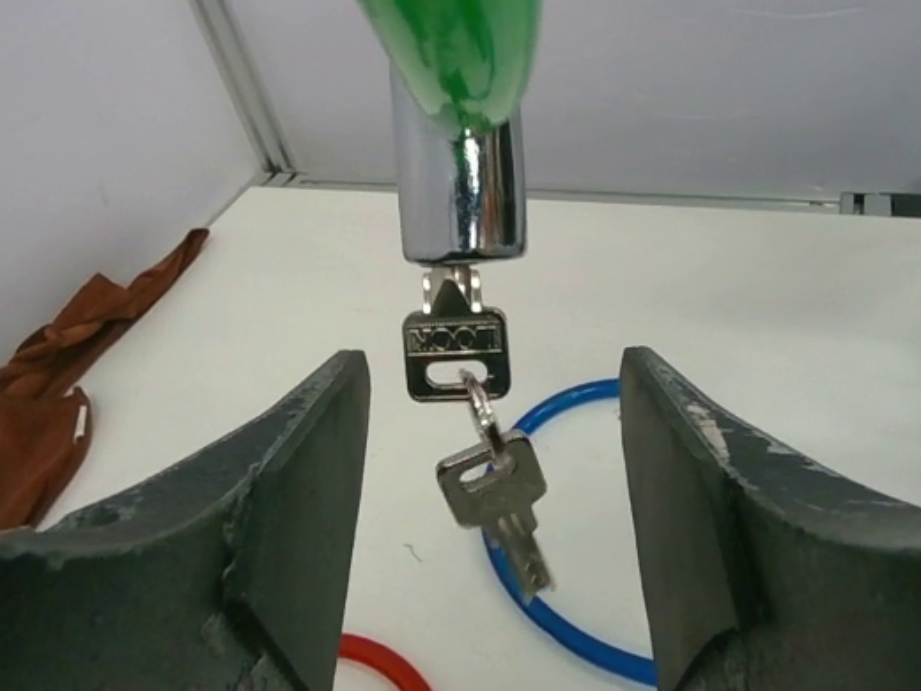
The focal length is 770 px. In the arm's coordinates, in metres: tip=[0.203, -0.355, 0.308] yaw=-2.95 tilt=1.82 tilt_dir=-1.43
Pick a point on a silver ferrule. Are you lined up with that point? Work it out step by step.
Silver ferrule: pixel (459, 167)
Going straight down, the gripper lands at: (496, 363)
Offset right in the image ≈ 0.005 m (measured parallel to the ground, though from here the point appears left of the landing spot)
Offset up in the image ≈ -0.005 m (measured parallel to the ground, though from here the point appears above the landing spot)
Image right, in the arm's axes = (cos(yaw), sin(yaw)) = (cos(-2.95), sin(-2.95)) = (-0.982, -0.190)
Image up, in the arm's axes = (-sin(yaw), cos(yaw)) = (0.190, -0.982)
Move = offset right · image right + offset up · image up = 0.005 · (-0.982, -0.190) + (-0.005) · (0.190, -0.982) = (-0.006, 0.004) m
New position = tip + move = (0.203, -0.355) + (-0.006, 0.004) = (0.197, -0.351) m
Length of the move = √((-0.006)² + 0.004²) = 0.007 m
Lined up (within 0.02 m)? 0.007 < 0.02, so yes
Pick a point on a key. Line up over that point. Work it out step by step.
Key: pixel (454, 332)
Going straight down, the gripper lands at: (496, 363)
Offset right in the image ≈ -0.002 m
Offset up in the image ≈ -0.013 m (measured parallel to the ground, though from here the point appears above the landing spot)
Image right, in the arm's axes = (cos(yaw), sin(yaw)) = (cos(-2.95), sin(-2.95)) = (-0.982, -0.190)
Image up, in the arm's axes = (-sin(yaw), cos(yaw)) = (0.190, -0.982)
Move = offset right · image right + offset up · image up = -0.002 · (-0.982, -0.190) + (-0.013) · (0.190, -0.982) = (-0.001, 0.013) m
New position = tip + move = (0.203, -0.355) + (-0.001, 0.013) = (0.202, -0.342) m
Length of the move = √((-0.001)² + 0.013²) = 0.013 m
Already lined up (within 0.02 m)? 0.013 < 0.02, so yes
